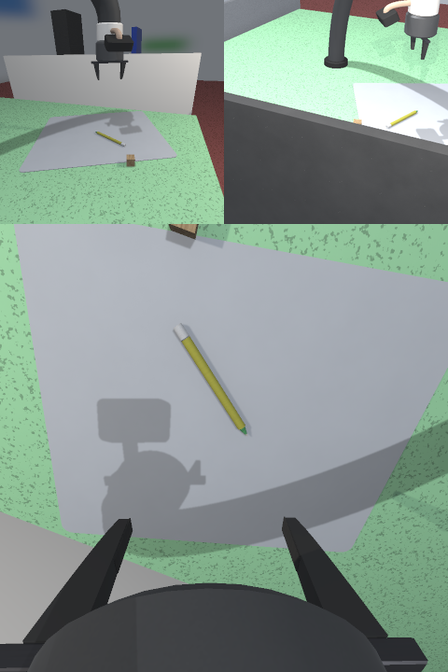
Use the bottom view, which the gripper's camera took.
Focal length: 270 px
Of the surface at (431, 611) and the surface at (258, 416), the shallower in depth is the surface at (258, 416).
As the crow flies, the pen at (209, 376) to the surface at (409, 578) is 19 inches.
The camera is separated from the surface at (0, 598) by 17 inches.
